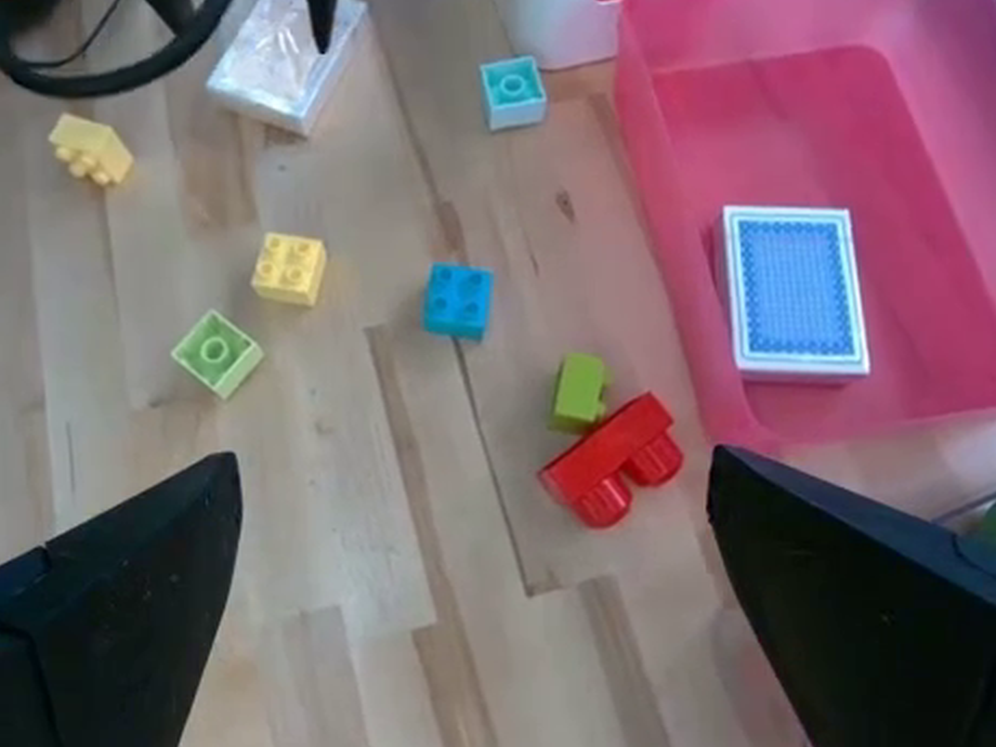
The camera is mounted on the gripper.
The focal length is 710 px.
Imagine showing someone this image flipped left-to-right; which object would they see farther left, the yellow block at <89, 148> or the teal-topped block at <512, 83>?
Options: the teal-topped block | the yellow block
Answer:
the teal-topped block
If the yellow block at <89, 148> drifted to the left in the image, would it gain clearance from the teal-topped block at <512, 83>?
Options: yes | no
Answer:
yes
If an outpainting tool extended the scene outward past the small olive-green block at <219, 354>, away from the blue four-stud block at <460, 284>, which border would grow, right or left?
Options: left | right
Answer:
left
If a pointer landed on the small olive-green block at <219, 354> when it was meant for the blue four-stud block at <460, 284>, which direction would correct it, right or left?
Options: left | right
Answer:
right
Scanning the photo from top to bottom, which of the blue four-stud block at <460, 284> or the yellow block at <89, 148> would you reach first?
Options: the yellow block | the blue four-stud block
Answer:
the yellow block
If you crop this photo from the bottom edge upward, is the small olive-green block at <219, 354> the last of the two to be cut away, compared with the teal-topped block at <512, 83>?
Options: yes | no
Answer:
no
